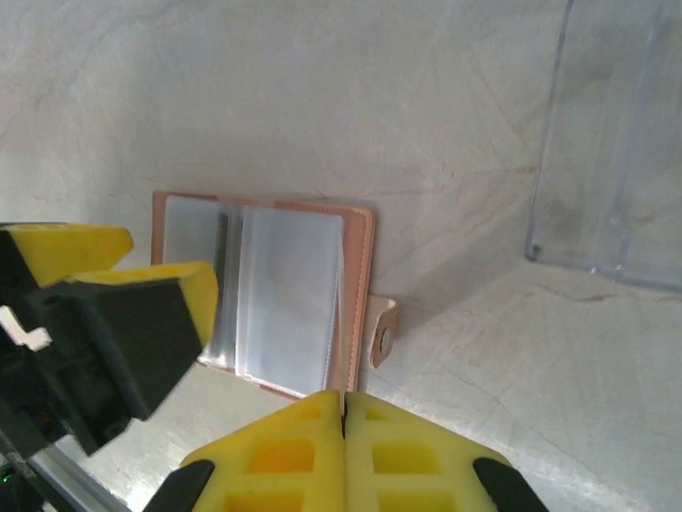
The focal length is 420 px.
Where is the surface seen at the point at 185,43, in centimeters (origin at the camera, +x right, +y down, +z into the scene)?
(-9.4, -13.4, 25.9)

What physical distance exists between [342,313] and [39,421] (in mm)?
130

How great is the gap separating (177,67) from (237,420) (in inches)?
8.79

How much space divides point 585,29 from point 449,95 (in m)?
0.05

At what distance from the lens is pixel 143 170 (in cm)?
28.7

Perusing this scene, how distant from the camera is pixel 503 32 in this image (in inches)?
6.53

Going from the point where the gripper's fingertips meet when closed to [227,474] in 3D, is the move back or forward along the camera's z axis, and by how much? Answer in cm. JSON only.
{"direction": "back", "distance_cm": 3.2}

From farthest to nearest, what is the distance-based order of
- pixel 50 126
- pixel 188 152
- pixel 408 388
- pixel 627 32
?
1. pixel 50 126
2. pixel 188 152
3. pixel 408 388
4. pixel 627 32

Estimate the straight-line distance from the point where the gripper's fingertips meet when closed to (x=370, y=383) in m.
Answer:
0.12

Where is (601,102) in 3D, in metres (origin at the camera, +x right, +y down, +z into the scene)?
(0.096, -0.056, 0.150)

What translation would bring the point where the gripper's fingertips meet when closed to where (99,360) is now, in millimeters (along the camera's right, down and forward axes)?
(-88, 2, 59)

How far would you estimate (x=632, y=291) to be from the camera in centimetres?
14.8

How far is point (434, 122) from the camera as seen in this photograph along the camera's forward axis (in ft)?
0.60

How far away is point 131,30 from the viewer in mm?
286

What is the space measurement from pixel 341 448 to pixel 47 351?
131mm

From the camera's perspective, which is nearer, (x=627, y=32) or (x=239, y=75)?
(x=627, y=32)

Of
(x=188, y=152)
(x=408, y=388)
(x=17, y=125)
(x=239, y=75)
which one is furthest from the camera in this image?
(x=17, y=125)

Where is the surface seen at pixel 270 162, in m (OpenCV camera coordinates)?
(-0.036, -0.052, 0.229)

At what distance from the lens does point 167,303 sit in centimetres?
16.3

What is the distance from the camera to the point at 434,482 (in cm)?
5.8

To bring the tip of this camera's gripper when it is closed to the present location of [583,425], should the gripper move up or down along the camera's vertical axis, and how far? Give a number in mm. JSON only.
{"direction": "down", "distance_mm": 29}

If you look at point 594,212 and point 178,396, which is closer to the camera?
point 594,212

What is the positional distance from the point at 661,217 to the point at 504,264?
0.177 feet

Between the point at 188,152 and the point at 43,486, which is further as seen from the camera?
the point at 43,486

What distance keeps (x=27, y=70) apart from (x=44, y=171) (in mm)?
91

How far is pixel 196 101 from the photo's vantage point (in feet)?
0.84

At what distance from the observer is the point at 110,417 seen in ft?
0.53
